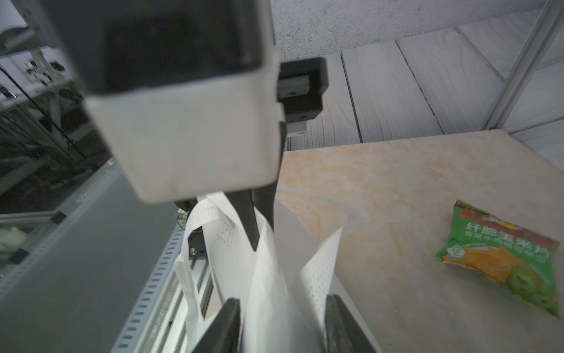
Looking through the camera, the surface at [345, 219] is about 40.7 centimetres away.
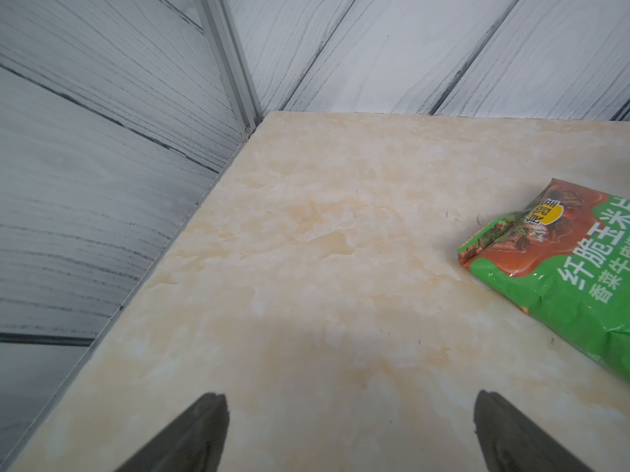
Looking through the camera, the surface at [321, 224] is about 25.1 centimetres away.
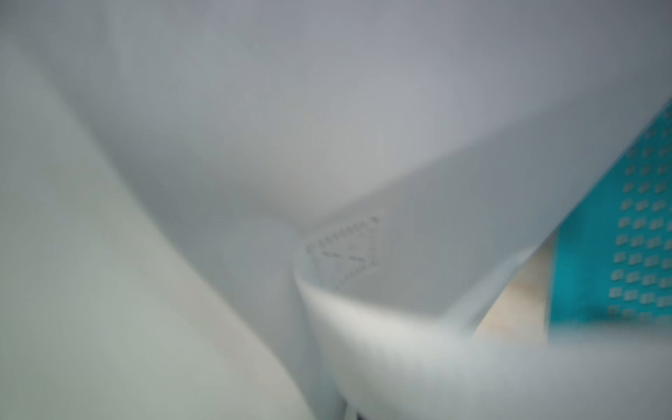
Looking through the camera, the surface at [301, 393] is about 8.4 centimetres away.
